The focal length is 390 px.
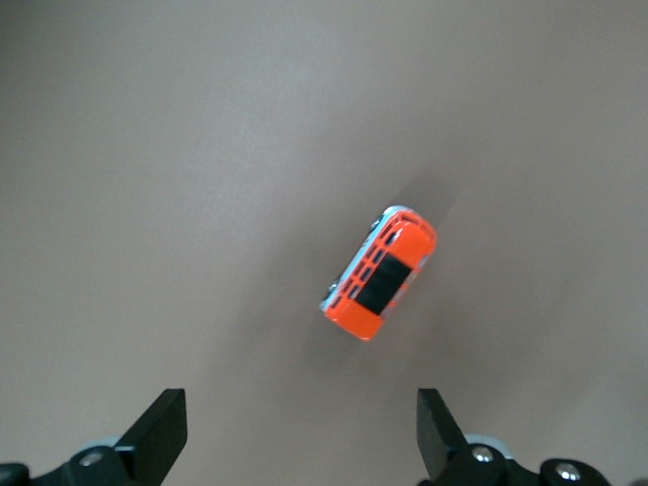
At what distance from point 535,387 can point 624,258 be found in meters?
0.160

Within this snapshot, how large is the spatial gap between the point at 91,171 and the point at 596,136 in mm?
463

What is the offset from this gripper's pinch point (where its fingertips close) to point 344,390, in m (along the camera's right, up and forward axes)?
(0.028, -0.082, 0.231)

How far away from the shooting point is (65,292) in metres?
0.353

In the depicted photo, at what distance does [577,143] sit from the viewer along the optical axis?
14.53 inches

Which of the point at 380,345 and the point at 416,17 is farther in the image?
the point at 380,345

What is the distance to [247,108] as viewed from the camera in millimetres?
339

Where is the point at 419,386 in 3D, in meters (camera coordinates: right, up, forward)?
(0.095, -0.143, 0.402)

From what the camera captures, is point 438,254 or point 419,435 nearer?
point 419,435

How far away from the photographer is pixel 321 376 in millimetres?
390

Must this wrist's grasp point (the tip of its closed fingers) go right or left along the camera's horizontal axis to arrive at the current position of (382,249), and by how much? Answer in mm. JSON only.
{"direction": "right", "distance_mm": 54}

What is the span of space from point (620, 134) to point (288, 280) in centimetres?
34.6

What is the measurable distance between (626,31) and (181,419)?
46.7 centimetres

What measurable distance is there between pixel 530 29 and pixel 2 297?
529 mm

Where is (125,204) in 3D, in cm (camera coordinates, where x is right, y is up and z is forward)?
(-17.8, 3.8, 34.4)

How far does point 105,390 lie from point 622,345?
527 millimetres

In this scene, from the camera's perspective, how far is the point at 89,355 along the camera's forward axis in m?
0.365

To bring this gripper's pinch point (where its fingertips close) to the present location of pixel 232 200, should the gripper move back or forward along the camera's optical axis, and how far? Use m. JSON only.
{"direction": "forward", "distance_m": 0.187}

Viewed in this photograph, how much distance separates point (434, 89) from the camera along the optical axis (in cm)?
35.0

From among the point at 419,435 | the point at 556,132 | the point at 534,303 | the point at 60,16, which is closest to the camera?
the point at 419,435

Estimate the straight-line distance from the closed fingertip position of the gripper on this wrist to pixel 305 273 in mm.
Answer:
210

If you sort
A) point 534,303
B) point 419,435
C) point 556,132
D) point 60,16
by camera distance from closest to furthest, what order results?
1. point 419,435
2. point 60,16
3. point 556,132
4. point 534,303

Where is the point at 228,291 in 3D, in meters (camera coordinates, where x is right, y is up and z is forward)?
(-0.092, -0.041, 0.366)

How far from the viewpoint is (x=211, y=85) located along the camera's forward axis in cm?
33.3

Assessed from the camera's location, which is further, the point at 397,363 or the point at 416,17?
the point at 397,363

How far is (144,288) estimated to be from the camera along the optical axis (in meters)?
0.358

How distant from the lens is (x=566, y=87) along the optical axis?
1.178 ft
